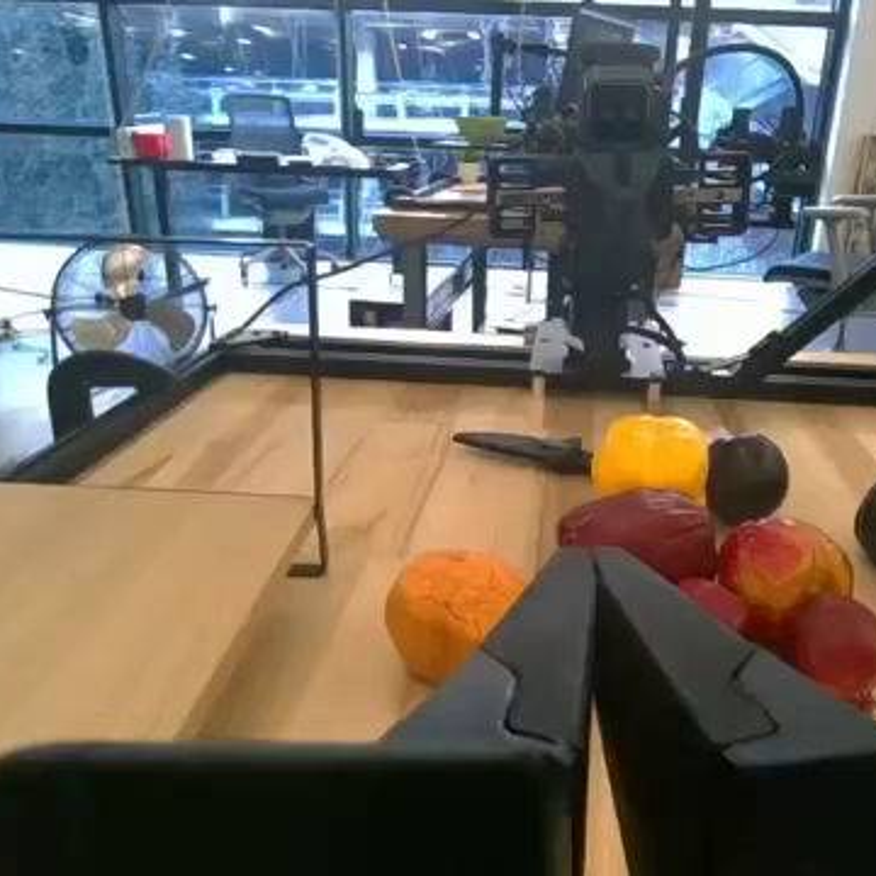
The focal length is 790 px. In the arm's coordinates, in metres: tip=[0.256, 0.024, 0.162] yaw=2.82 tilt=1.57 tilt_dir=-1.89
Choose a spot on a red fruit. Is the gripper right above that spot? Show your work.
Red fruit: at (828, 633)
Spot straight below the gripper: below the picture
Gap right in the picture ≈ 0.123 m
Gap up in the picture ≈ 0.199 m
Picture right, in the arm's axes = (cos(yaw), sin(yaw)) = (cos(2.82), sin(2.82)) = (-0.949, 0.316)
Picture up, in the arm's axes = (-sin(yaw), cos(yaw)) = (-0.316, -0.949)
Move = gap right × picture right + gap up × picture up = 0.123 × (-0.949, 0.316) + 0.199 × (-0.316, -0.949) = (-0.180, -0.150) m
Target = tip + move = (0.256, 0.024) + (-0.180, -0.150) = (0.076, -0.126) m
Length of the move = √((-0.180)² + (-0.150)²) = 0.234 m
Lined up (within 0.02 m)? 0.234 ≥ 0.02, so no
